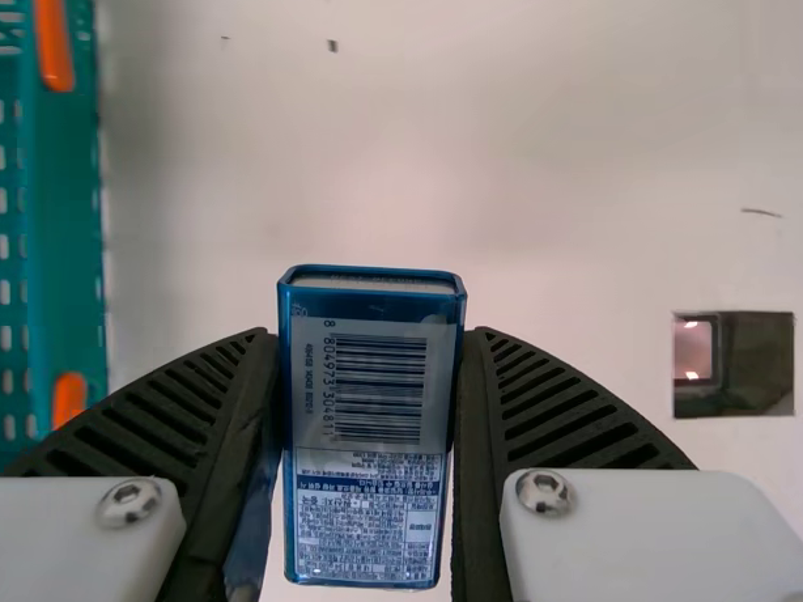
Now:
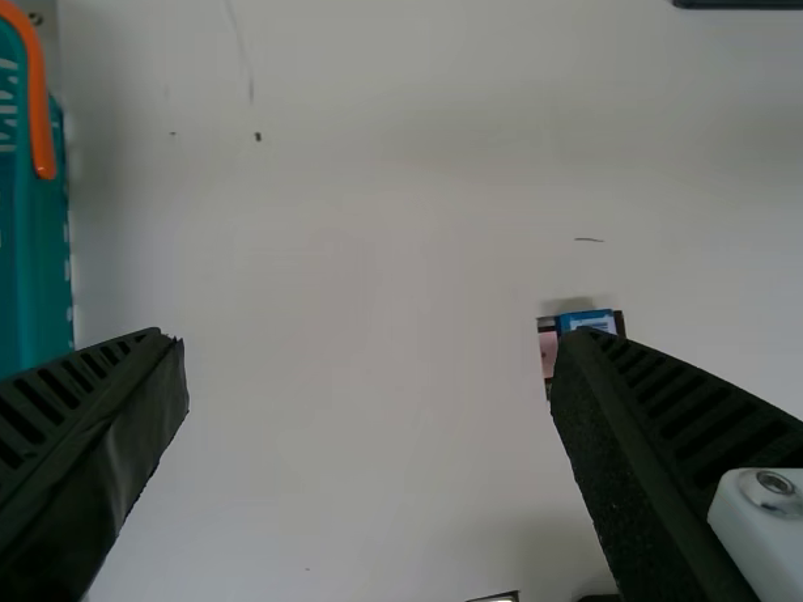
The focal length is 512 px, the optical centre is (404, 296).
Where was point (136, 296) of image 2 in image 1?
[177, 244]
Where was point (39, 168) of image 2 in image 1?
[50, 77]
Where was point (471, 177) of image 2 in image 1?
[609, 114]
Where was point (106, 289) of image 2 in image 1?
[142, 234]
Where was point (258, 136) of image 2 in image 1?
[333, 46]
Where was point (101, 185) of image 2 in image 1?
[138, 102]
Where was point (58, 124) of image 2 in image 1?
[85, 20]
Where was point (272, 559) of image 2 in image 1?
hidden
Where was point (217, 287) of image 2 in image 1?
[272, 240]
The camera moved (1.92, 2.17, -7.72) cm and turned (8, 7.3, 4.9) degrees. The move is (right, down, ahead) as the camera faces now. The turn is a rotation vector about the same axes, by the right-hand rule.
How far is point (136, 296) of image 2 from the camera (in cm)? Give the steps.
Match in image 1: (177, 244)
Lens distortion: small
Corrected for the turn = (177, 244) rotated by (-8, -7.3, -4.9) degrees = (94, 338)
Shift in x = 94 − 136 = -42 px
Pixels from centre = 94 − 404 = -310 px
Depth = (focal length × move right − pixels from centre × move ahead) ÷ shift = (512 × 1.92 − (-310) × (-7.72)) ÷ (-42) = (983.04 − 2393.2) ÷ (-42) = -1410.16 ÷ (-42) = 33.6 cm
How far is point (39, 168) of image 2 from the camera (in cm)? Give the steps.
Match in image 1: (50, 77)
Lens distortion: small
Corrected for the turn = (50, 77) rotated by (-8, -7.3, -4.9) degrees = (-52, 174)
Shift in x = -52 − 39 = -91 px
Pixels from centre = -52 − 404 = -456 px
Depth = (focal length × move right − pixels from centre × move ahead) ÷ shift = (512 × 1.92 − (-456) × (-7.72)) ÷ (-91) = (983.04 − 3520.32) ÷ (-91) = -2537.28 ÷ (-91) = 27.9 cm
